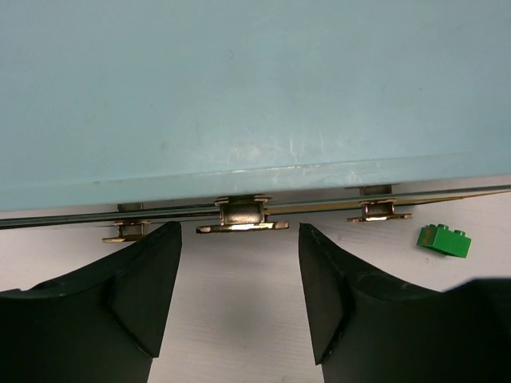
Which way do you shift the gripper sideways to narrow the gap between it and the small green brick @ [443, 239]?

right

Is the pale drawer knob to the left or right of the small green brick @ [443, 239] in the image?

left

The small green brick @ [443, 239] doesn't move, so does the pale drawer knob have to travel farther from the camera or closer to the camera to get to it?

farther

